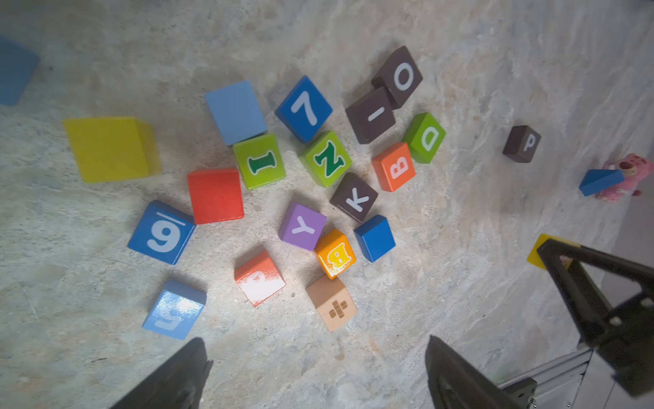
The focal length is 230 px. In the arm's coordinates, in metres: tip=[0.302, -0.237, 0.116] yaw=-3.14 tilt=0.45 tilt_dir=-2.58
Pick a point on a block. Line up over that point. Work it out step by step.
Block: pixel (112, 144)
Going straight down, the gripper lands at: (273, 259)
Offset right in the picture ~ -0.080 m
Offset up in the picture ~ 0.077 m
Picture right, in the arm's axes = (cos(yaw), sin(yaw)) = (cos(-3.14), sin(-3.14)) = (-1.000, -0.002)
Picture up, in the arm's axes = (-sin(yaw), cos(yaw)) = (0.002, -1.000)
Move = offset right * picture right + offset up * picture up = -0.080 * (-1.000, -0.002) + 0.077 * (0.002, -1.000) = (0.080, -0.077) m
Goal = tip + move = (0.302, -0.237) + (0.080, -0.077) = (0.382, -0.314) m
Length of the move = sqrt(0.080**2 + (-0.077)**2) = 0.111 m
Lined up already (within 0.02 m)? 0.111 >= 0.02, so no
